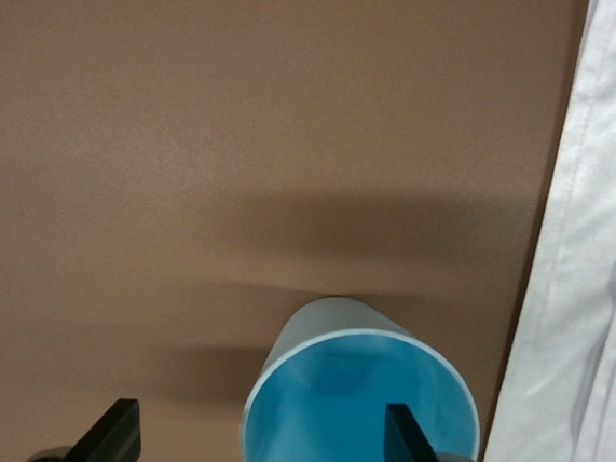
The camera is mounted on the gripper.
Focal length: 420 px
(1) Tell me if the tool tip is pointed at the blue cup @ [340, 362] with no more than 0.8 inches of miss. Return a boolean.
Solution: False
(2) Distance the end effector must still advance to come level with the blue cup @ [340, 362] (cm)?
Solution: 5.1 centimeters
